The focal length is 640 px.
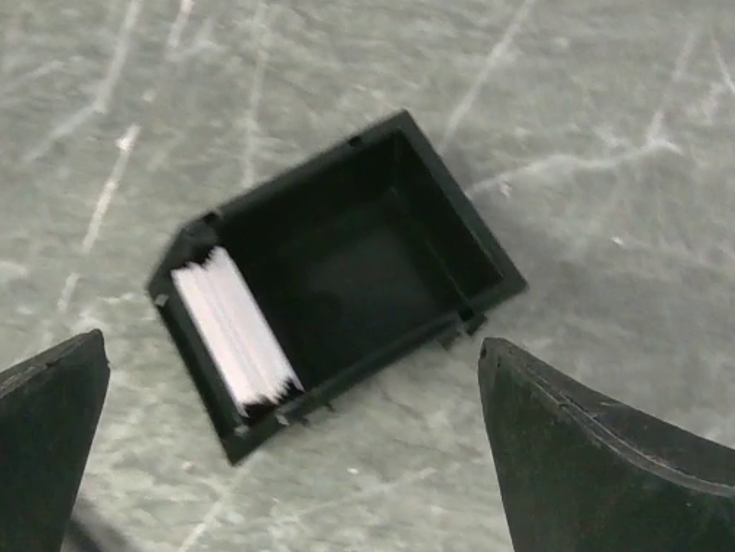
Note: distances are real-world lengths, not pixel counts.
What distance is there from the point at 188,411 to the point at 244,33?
0.900 feet

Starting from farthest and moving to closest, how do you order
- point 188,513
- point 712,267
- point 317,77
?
point 317,77
point 712,267
point 188,513

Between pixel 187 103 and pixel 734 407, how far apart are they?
15.74 inches

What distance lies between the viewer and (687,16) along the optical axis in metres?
0.46

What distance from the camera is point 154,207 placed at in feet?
1.38

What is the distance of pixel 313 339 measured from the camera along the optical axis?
391 mm

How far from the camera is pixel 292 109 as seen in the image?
44.3 cm

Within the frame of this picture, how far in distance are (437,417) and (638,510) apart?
1.019 feet

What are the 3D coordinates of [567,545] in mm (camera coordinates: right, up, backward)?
(30, -41, -100)

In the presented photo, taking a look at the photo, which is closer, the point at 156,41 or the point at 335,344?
the point at 335,344

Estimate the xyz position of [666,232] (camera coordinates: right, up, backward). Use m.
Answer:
(0.188, 0.028, -0.419)

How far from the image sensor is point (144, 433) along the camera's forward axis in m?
0.38

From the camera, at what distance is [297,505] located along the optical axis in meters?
0.37

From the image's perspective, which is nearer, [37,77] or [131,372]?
[131,372]

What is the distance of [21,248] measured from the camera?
1.354 feet

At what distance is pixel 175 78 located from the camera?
0.45 meters

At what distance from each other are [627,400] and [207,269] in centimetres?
25.6

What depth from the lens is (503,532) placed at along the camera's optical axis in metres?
0.37

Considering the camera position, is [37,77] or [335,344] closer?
[335,344]

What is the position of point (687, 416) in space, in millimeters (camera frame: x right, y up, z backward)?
(185, -81, -386)

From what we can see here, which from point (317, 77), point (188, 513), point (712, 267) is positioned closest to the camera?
point (188, 513)

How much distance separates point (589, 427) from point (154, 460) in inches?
13.23

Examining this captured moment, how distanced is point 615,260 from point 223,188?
10.15 inches
